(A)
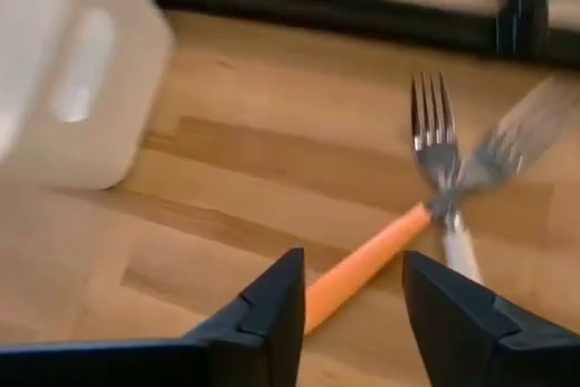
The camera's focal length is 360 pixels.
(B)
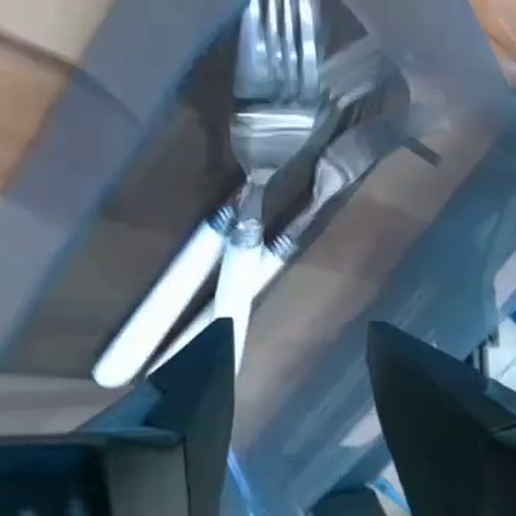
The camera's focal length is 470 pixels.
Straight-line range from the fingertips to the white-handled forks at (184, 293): 8.6 cm.
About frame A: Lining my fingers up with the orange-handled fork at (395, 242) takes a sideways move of 2.5 cm right.
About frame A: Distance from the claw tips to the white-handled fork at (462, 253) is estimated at 10.5 cm.
